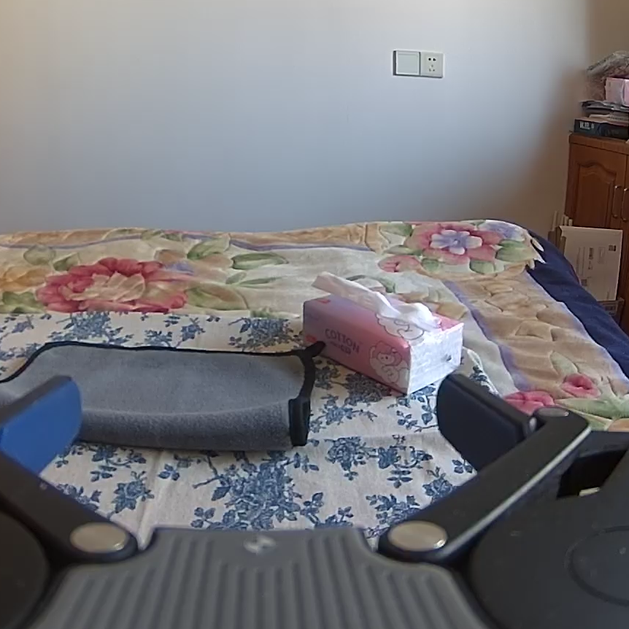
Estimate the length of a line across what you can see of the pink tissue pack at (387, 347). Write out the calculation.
True size ≈ 17.7 cm
Edges: (303, 331), (460, 361)
Size in the image = √((460 - 303)² + (361 - 331)²) = 160 px
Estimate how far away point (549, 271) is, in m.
0.897
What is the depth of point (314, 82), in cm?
175.4
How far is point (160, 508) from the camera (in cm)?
34.3
